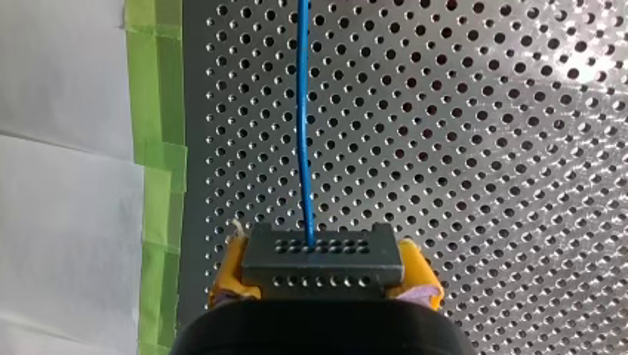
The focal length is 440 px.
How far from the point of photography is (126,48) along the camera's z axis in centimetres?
38.8

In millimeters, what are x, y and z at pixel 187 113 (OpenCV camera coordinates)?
(-115, -69, 400)

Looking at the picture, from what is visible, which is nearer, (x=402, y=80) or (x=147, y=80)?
(x=402, y=80)

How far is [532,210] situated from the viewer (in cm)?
38.5

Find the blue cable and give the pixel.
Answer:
(305, 111)

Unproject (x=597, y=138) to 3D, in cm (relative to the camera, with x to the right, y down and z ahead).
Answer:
(22.5, -4.1, 35.7)

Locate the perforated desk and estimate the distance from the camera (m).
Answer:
(474,148), 0.374 m

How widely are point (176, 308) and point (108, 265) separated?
0.279 feet

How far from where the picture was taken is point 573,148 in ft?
1.190

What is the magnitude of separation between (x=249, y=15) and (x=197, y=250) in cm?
22.9

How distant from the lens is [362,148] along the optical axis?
388 mm

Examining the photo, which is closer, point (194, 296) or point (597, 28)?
point (597, 28)

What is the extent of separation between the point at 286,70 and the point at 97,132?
0.629 ft

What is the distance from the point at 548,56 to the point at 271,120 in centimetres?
22.6

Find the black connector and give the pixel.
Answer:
[322,253]

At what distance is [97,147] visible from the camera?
1.397ft

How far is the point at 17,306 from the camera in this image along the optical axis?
1.748 feet

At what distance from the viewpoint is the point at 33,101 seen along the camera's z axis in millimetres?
421

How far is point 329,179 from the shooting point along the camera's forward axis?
40.2 centimetres

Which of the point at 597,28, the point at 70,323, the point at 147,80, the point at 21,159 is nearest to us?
the point at 597,28
